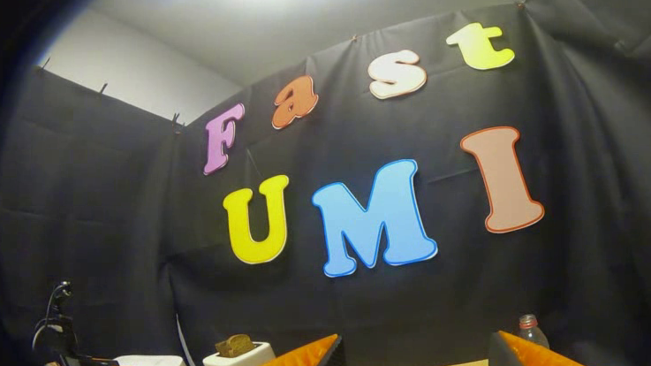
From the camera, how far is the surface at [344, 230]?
781 mm

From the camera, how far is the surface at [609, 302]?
352 mm

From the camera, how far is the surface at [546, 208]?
524 mm

